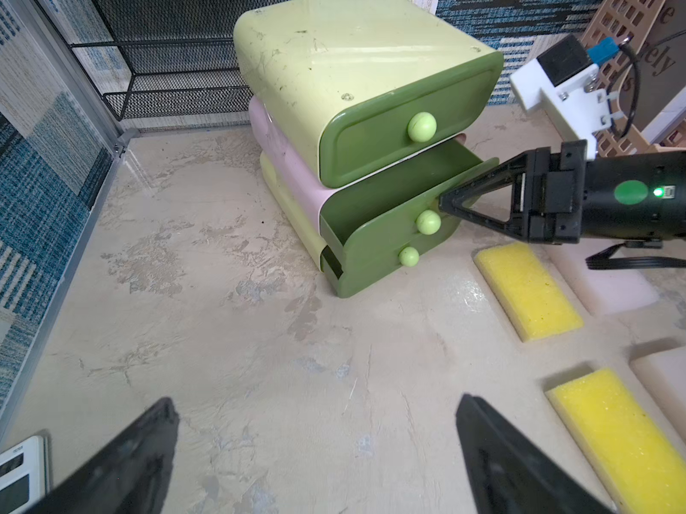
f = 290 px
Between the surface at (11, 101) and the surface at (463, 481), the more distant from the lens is the surface at (11, 101).
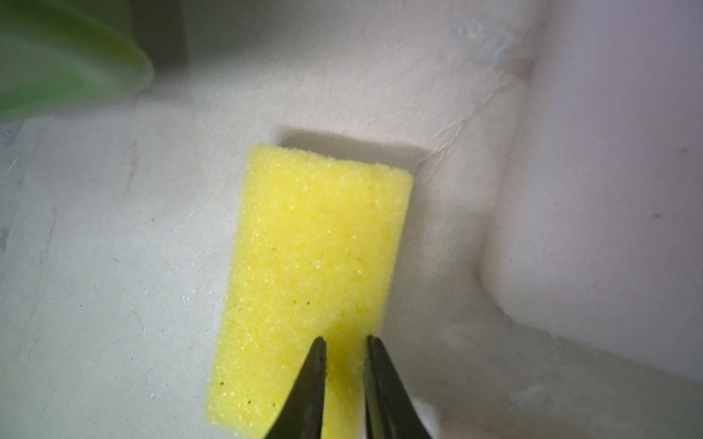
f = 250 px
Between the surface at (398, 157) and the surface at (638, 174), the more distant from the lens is the surface at (398, 157).
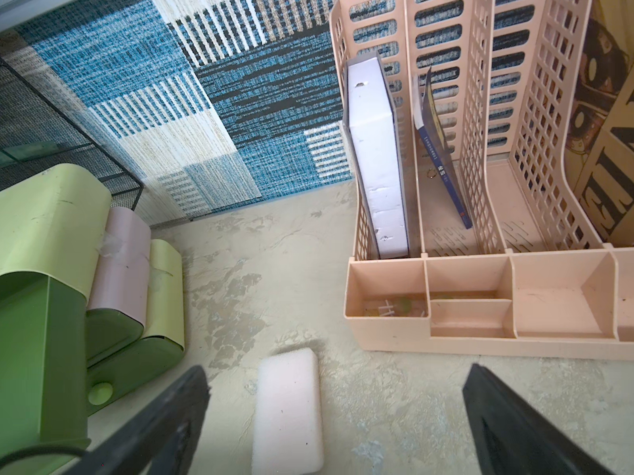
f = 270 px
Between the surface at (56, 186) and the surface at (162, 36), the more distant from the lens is the surface at (162, 36).
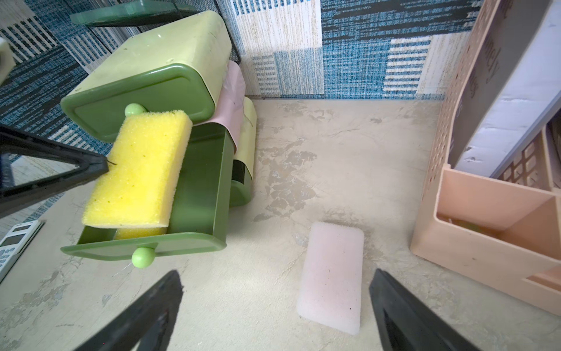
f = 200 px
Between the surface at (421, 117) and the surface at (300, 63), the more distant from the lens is the surface at (300, 63).
